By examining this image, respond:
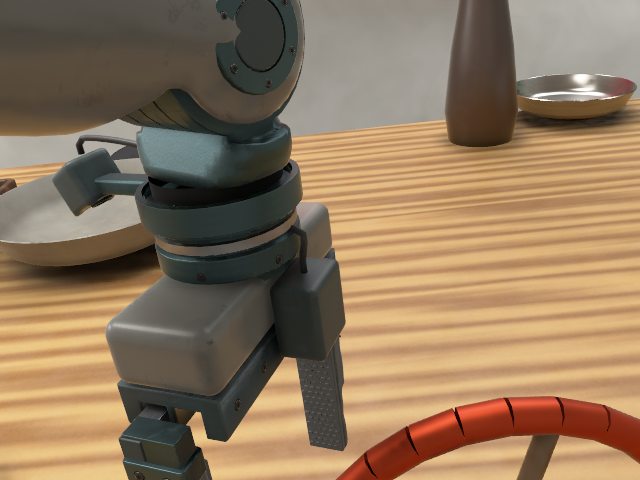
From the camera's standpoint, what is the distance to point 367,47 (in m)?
3.230

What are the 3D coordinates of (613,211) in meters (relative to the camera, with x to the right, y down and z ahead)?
(0.428, -0.042, 0.871)

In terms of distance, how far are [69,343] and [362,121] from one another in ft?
9.427

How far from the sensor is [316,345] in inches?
9.97

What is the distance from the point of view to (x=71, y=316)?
0.750 metres

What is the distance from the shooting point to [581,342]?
60.7cm

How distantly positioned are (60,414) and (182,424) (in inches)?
16.33

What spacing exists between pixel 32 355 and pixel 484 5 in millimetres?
934

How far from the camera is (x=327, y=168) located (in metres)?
1.160

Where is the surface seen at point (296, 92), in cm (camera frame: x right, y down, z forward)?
(-13.0, -81.7, 331.0)

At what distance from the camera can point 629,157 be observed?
1.059 meters

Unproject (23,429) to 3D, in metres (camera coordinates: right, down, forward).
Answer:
(-0.283, 0.181, 0.570)

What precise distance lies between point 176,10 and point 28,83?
4.9cm

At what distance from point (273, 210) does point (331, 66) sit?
10.402ft

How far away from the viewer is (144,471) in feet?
0.727

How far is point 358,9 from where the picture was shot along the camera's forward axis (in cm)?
314.3

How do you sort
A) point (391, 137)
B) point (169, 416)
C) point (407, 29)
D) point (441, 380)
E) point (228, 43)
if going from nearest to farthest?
point (228, 43) < point (169, 416) < point (441, 380) < point (391, 137) < point (407, 29)

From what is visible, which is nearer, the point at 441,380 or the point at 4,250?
the point at 441,380

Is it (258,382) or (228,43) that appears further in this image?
(258,382)

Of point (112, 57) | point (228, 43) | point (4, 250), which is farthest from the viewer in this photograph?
point (4, 250)

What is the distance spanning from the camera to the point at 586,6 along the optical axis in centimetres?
320.9

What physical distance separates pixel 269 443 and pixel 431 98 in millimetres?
3086

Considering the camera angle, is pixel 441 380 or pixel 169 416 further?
pixel 441 380
